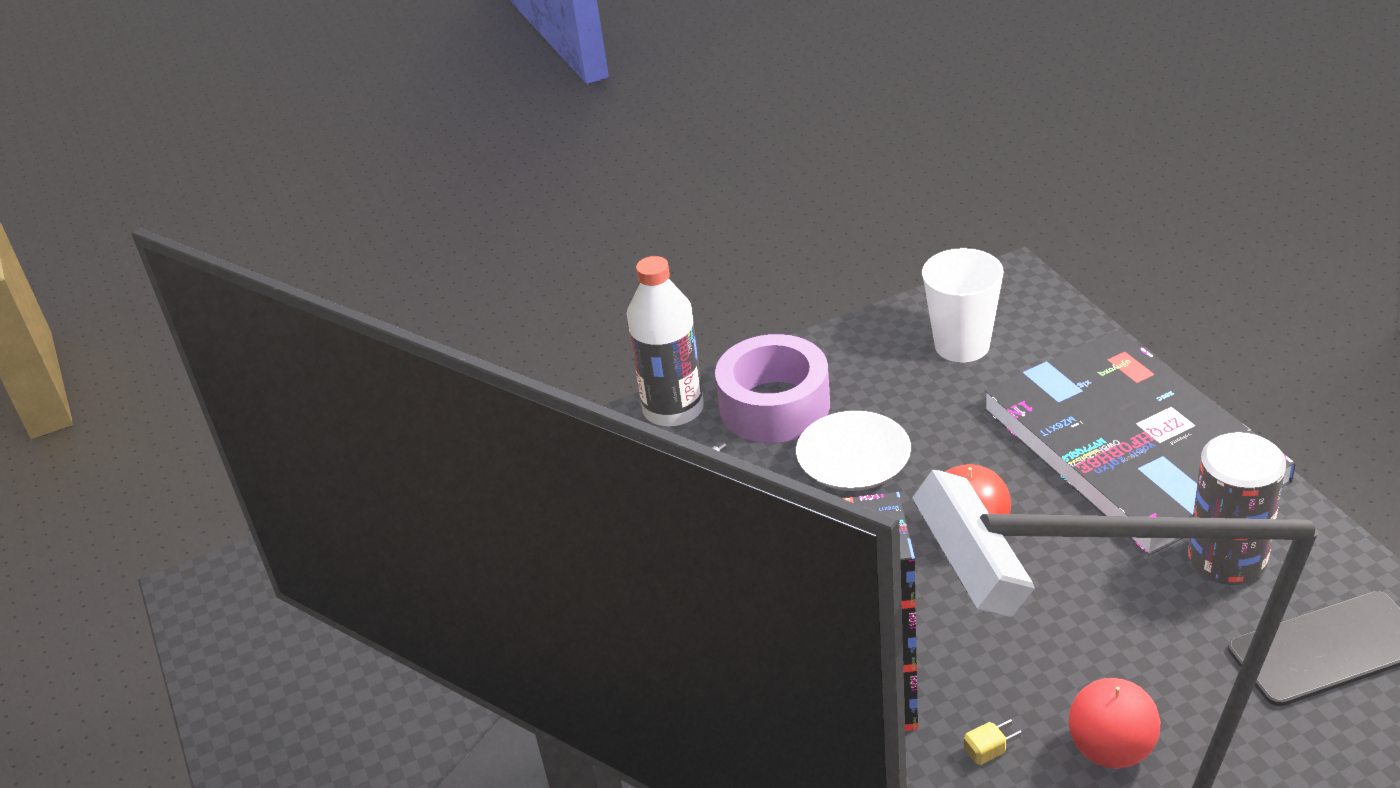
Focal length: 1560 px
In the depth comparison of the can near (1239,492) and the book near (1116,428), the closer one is the can.
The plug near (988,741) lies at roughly 1.21 m from the camera.
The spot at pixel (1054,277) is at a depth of 1.69 m.
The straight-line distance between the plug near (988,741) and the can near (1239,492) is 0.29 m.
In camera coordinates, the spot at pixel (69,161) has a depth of 3.70 m.
